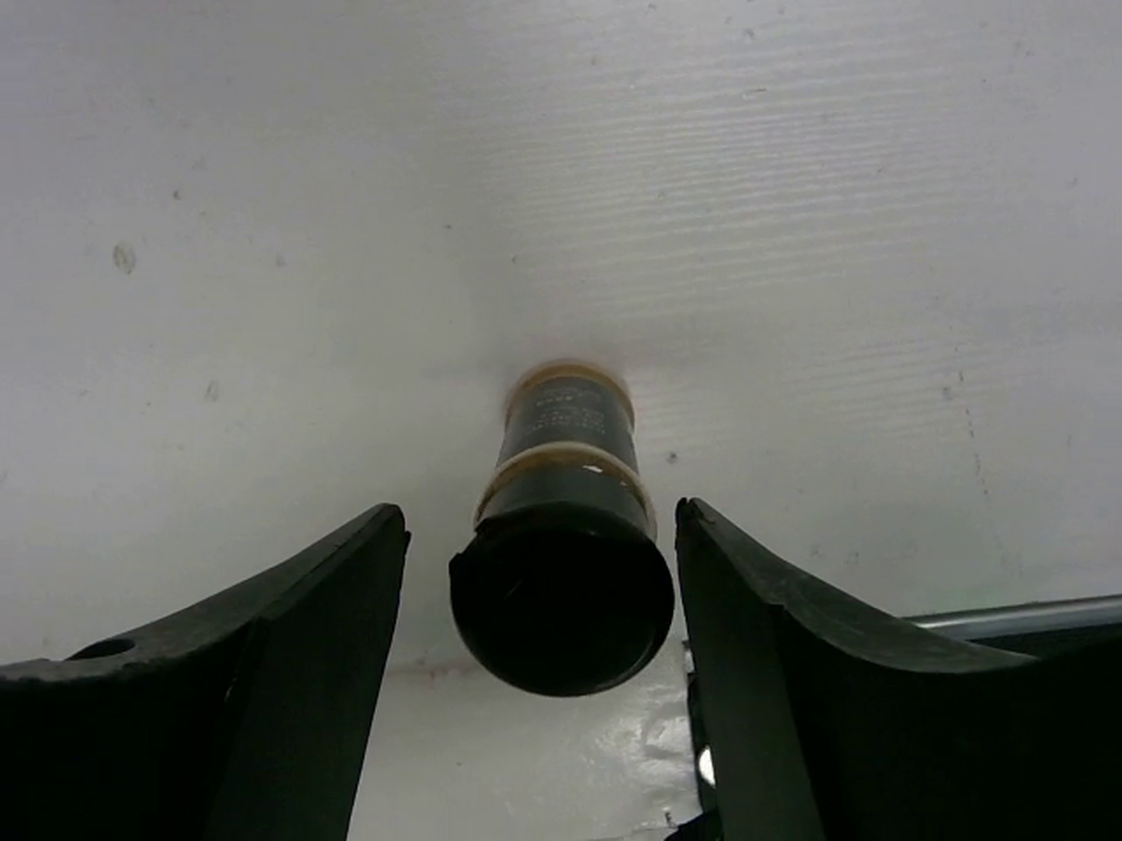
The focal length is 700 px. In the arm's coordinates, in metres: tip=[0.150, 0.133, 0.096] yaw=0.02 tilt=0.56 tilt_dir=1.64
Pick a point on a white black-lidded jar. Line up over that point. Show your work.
White black-lidded jar: pixel (563, 586)
Where the gripper would land: (540, 515)
Offset right in the image ≈ 0.006 m
Offset up in the image ≈ 0.000 m
Image right, in the arm's axes = (cos(yaw), sin(yaw)) = (cos(0.02), sin(0.02)) = (1.000, 0.020)
Image up, in the arm's axes = (-sin(yaw), cos(yaw)) = (-0.020, 1.000)
Move = offset right · image right + offset up · image up = 0.006 · (1.000, 0.020) + 0.000 · (-0.020, 1.000) = (0.006, 0.000) m
Goal = tip + move = (0.150, 0.133) + (0.006, 0.000) = (0.156, 0.133) m
Length of the move = √(0.006² + 0.000²) = 0.006 m
Lined up to begin with (within 0.02 m)? 0.006 < 0.02, so yes
